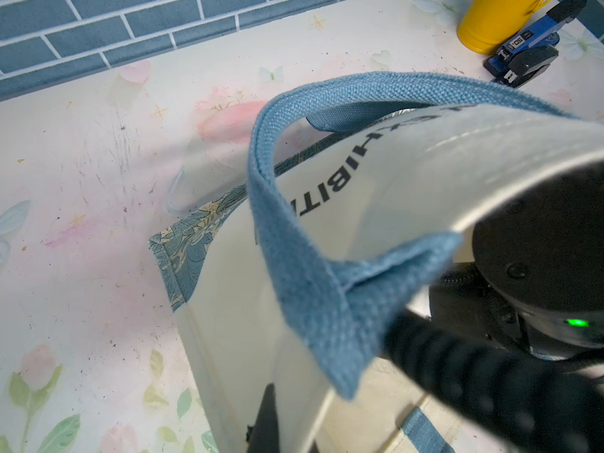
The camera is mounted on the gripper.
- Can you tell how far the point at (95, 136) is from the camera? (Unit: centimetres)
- About 37.5cm.
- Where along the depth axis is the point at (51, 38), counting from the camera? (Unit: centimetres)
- About 38.4cm.
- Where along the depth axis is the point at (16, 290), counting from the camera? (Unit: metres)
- About 0.286m.
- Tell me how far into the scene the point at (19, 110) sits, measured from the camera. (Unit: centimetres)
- About 37.9cm.
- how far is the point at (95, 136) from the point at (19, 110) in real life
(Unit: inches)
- About 5.5in.
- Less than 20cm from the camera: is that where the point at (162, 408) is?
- No.
